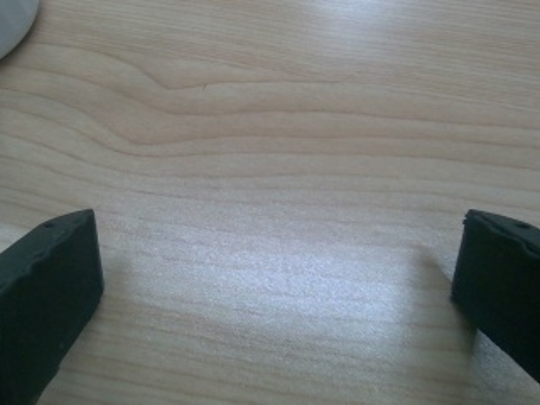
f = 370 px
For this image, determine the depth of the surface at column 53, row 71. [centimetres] 12.9 centimetres
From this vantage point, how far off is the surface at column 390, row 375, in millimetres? 94 millimetres
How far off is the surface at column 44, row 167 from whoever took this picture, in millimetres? 112 millimetres
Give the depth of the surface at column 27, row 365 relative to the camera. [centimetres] 5.9 centimetres
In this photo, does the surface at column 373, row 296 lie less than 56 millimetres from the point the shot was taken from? no
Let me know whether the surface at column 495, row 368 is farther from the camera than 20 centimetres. no
